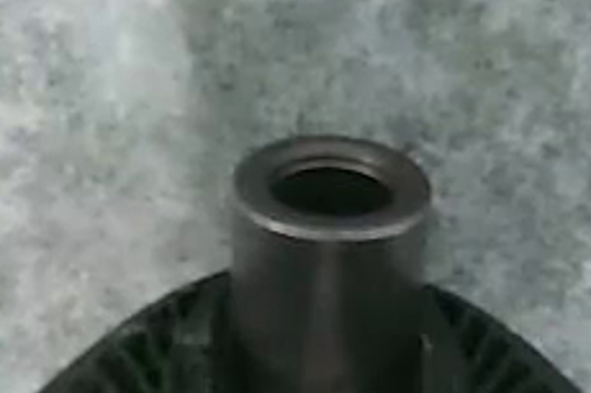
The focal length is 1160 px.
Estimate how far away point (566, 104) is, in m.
0.12
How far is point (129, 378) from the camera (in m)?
0.11
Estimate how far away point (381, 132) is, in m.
0.13
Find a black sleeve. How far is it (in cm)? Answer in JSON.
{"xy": [327, 283], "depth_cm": 10.5}
